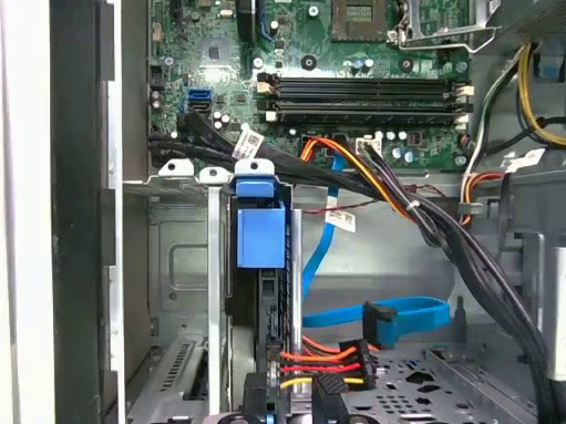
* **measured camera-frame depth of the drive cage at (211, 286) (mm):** 197
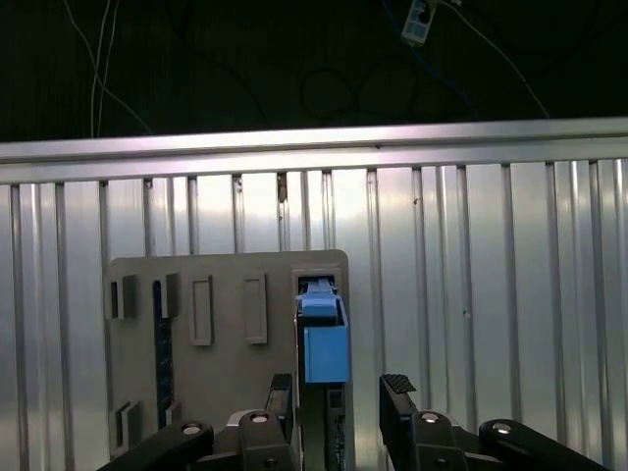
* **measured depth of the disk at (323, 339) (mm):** 183
